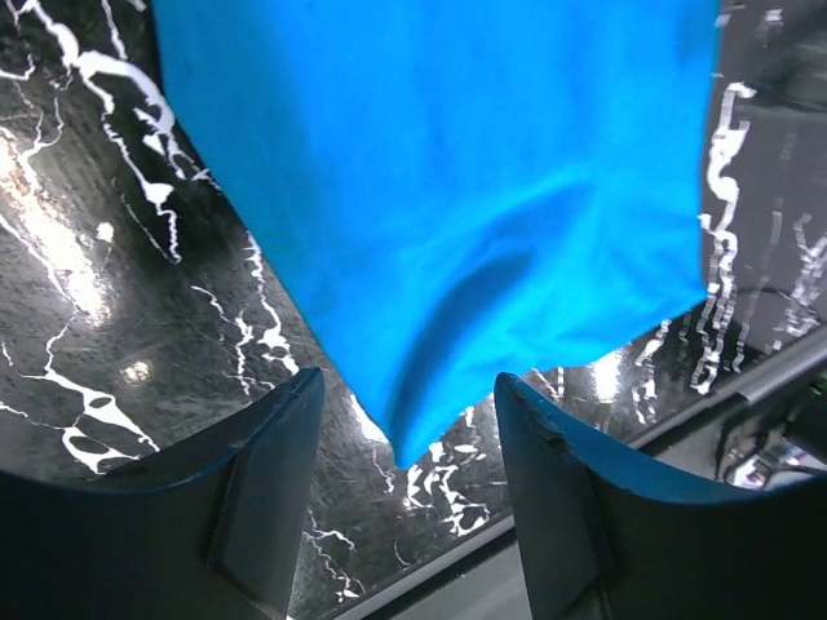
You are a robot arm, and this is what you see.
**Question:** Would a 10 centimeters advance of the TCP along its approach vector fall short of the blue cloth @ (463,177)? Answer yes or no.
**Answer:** no

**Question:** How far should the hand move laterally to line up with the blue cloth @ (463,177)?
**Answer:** 1.8 centimeters right

